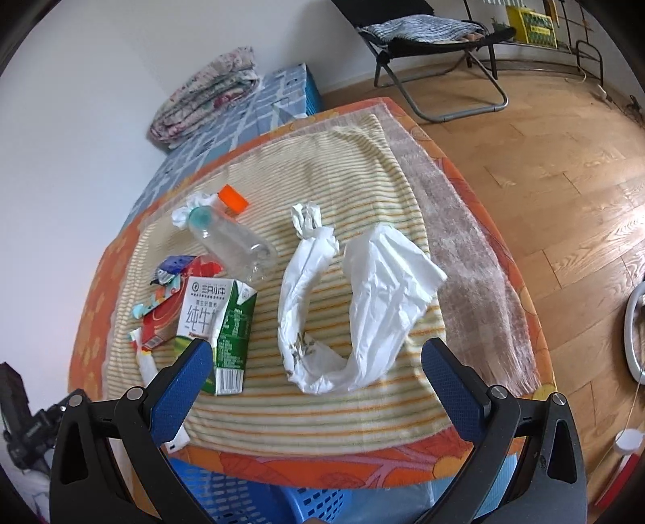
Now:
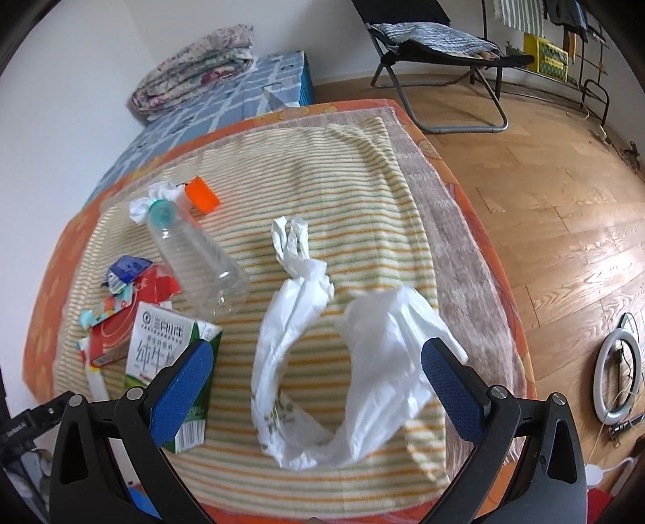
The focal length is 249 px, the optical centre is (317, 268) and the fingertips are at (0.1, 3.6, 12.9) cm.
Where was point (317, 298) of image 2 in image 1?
[326, 250]
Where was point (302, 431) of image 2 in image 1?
[321, 359]
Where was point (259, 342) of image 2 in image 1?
[283, 284]
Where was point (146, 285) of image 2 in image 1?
[192, 272]
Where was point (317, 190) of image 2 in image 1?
[325, 181]
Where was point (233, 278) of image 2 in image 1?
[262, 249]
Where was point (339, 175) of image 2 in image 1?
[342, 166]
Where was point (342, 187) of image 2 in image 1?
[345, 175]
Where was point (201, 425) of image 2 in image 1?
[240, 375]
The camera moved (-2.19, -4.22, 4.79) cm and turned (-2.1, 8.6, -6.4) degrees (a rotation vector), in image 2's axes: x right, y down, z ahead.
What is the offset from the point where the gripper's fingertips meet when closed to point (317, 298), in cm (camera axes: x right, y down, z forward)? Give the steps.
Match in image 1: (326, 250)
Lens distortion: small
With the camera's turn undone = (326, 250) rotated by (2.1, -8.6, 6.4) degrees = (291, 240)
Shift in y = 240 - 298 = -58 px
Pixels from centre = 240 - 268 = -28 px
Depth = (focal length × move down - pixels from centre × move ahead) / shift = (249 × (-4.22) - (-28) × 4.79) / (-58) = (-1050.78 - (-134.12)) / (-58) = -916.66 / (-58) = 15.8 cm
Right of the camera = (x - centre x) × depth / focal length = (317 - 317) × 15.8 / 249 = 0.0 cm
Down from the camera = (y - centre y) × depth / focal length = (298 - 268) × 15.8 / 249 = 1.9 cm
From the fingertips = (right, down, depth) - fingertips = (0.0, 1.9, 15.8) - (0.1, 3.6, 12.9) = (-0.1, -1.7, 2.9) cm
Between the fingers? no
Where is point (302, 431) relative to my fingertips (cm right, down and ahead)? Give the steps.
Match in image 1: (321, 359)
Lens distortion: too large to triangulate
Depth by eye ≈ 13.4 cm
Right of the camera ≈ -0.9 cm
Down from the camera ≈ 10.5 cm
From the fingertips = (right, down, depth) - fingertips = (-0.9, 10.5, 13.4) - (0.1, 3.6, 12.9) = (-1.0, 6.9, 0.5) cm
Between the fingers? no
